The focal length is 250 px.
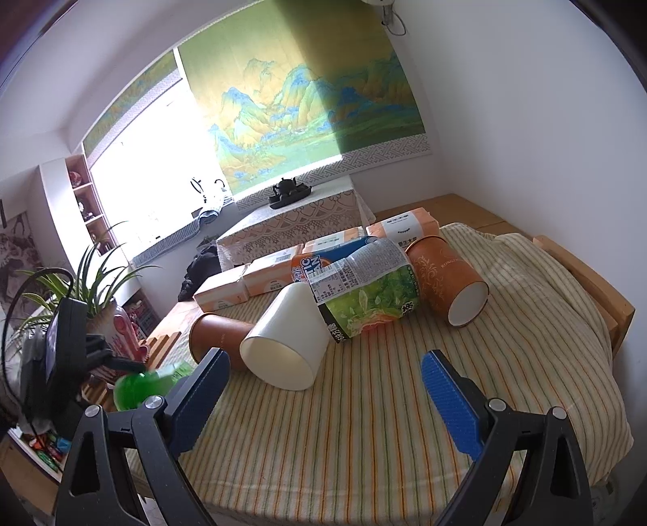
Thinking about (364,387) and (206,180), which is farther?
(206,180)

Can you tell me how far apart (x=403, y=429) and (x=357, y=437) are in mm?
36

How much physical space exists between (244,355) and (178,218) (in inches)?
105.82

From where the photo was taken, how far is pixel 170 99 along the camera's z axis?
1.503 meters

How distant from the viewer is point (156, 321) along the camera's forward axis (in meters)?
2.268

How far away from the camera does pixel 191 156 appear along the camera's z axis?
1843 mm

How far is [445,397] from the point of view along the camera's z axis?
0.262 feet

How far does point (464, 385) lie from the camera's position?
0.244ft

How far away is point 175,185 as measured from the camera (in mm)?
2088

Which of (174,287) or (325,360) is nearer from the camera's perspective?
(325,360)

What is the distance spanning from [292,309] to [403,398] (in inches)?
4.97

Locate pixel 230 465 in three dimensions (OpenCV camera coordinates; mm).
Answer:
(-84, 163, 165)

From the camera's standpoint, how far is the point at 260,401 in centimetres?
22.8

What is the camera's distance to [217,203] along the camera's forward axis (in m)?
1.787

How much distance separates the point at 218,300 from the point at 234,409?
0.857ft

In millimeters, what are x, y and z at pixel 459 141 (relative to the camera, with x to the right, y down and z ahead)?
(795, -819, 1147)

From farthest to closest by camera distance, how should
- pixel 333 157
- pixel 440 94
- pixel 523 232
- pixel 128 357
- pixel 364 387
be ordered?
pixel 333 157
pixel 440 94
pixel 523 232
pixel 128 357
pixel 364 387
